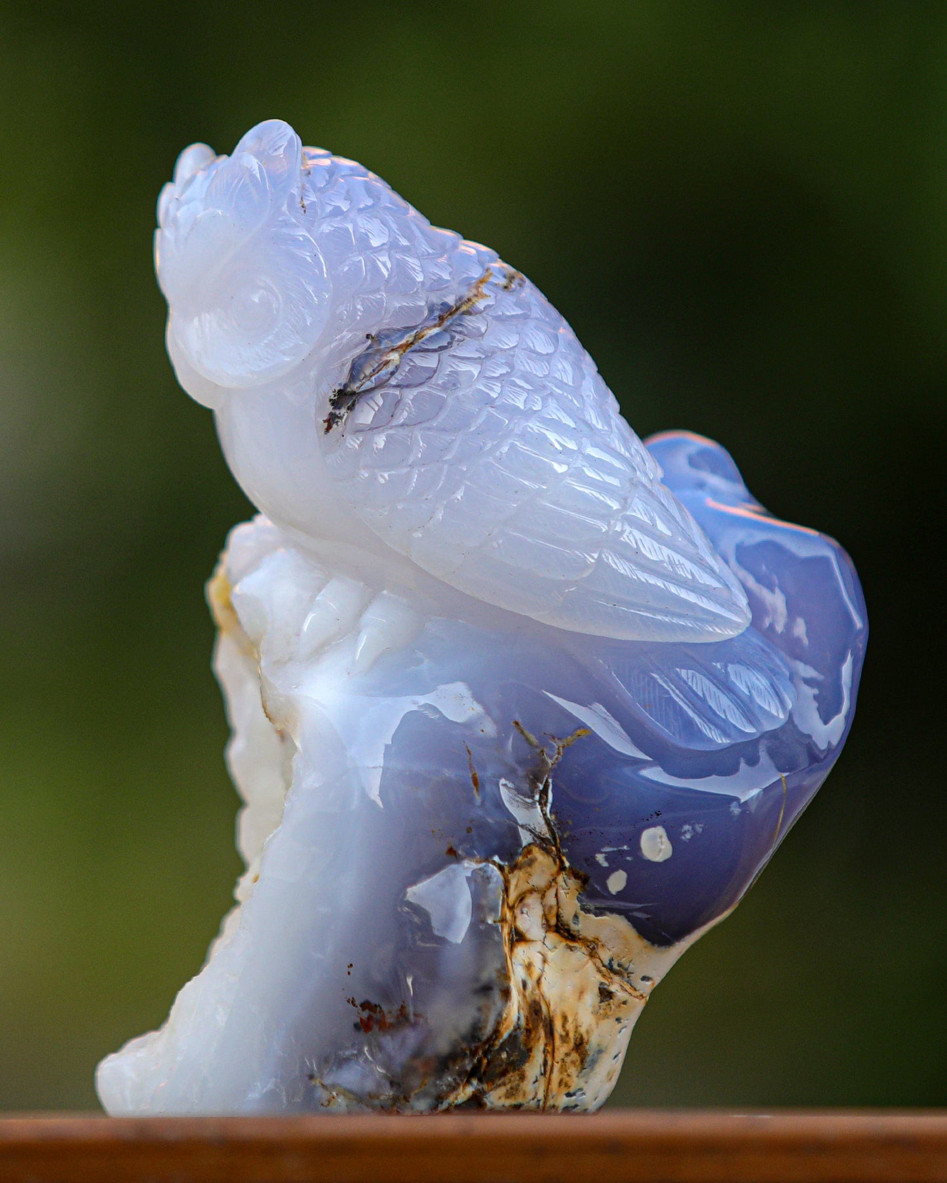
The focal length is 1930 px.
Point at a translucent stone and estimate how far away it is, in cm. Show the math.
Location: (466, 670)
Opposite edges: (367, 173), (509, 1103)
Size in the image = √((509 - 367)² + (1103 - 173)²) = 941 px
Actual size ≈ 7.8 cm
Depth = focal length × actual size / size in the image = 1930 × 7.8 / 941 = 16.0 cm
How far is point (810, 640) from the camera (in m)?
0.17
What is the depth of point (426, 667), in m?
0.16
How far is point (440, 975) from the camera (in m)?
0.15
